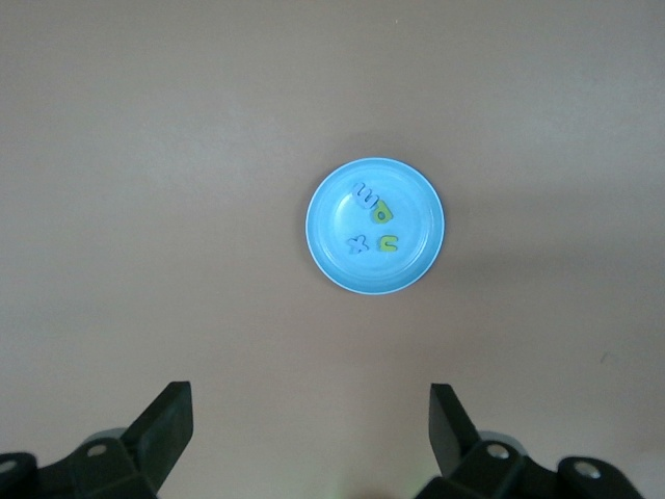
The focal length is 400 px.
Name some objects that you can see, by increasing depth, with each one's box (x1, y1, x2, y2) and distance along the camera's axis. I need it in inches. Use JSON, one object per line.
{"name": "green plastic letter", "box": [373, 200, 393, 224], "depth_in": 23.6}
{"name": "blue plate", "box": [305, 158, 445, 294], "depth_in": 23.8}
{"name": "green plastic letter", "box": [379, 235, 398, 252], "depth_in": 23.9}

